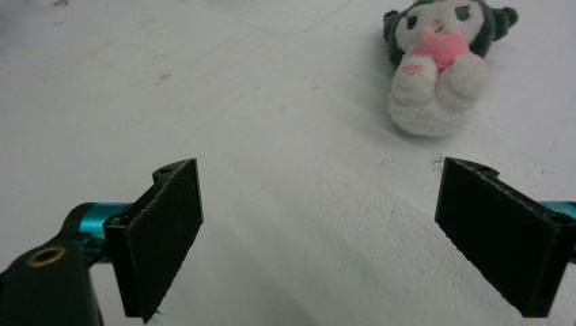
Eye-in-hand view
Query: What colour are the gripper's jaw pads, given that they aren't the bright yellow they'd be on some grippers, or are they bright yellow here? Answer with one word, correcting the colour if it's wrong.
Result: Black
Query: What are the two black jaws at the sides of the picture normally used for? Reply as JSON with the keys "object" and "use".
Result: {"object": "gripper jaws", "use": "grasping and holding objects"}
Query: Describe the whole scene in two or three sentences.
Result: A plush toy with a pale body, dark parts around its head and a pink patch lies on a whitish surface near the top right. Two black gripper jaws with teal parts behind them reach in from the left and right sides. The surface between the jaws is empty and has a few small marks elsewhere.
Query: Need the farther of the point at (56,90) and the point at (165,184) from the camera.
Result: The point at (56,90)
